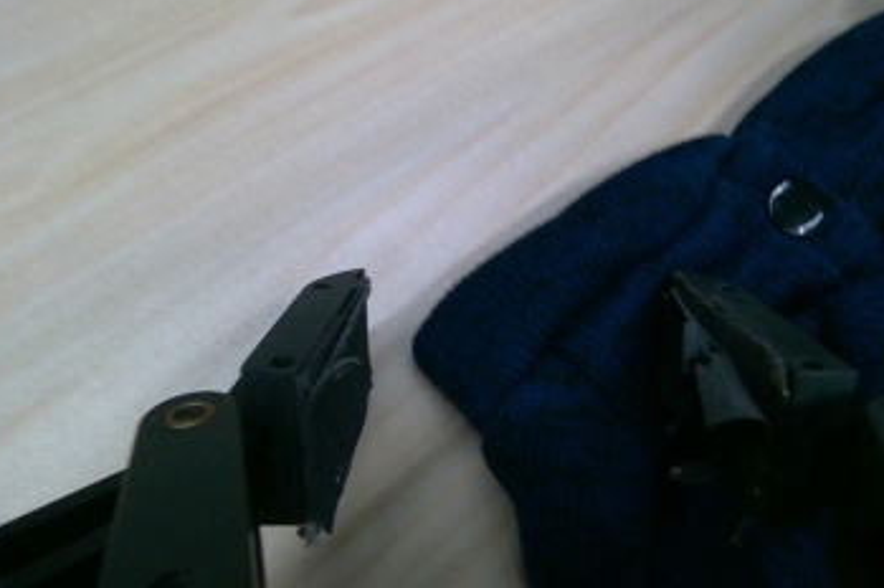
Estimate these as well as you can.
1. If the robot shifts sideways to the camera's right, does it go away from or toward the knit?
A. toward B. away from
A
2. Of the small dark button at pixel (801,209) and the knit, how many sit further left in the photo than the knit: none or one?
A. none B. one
A
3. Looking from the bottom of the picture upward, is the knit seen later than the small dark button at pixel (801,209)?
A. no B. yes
A
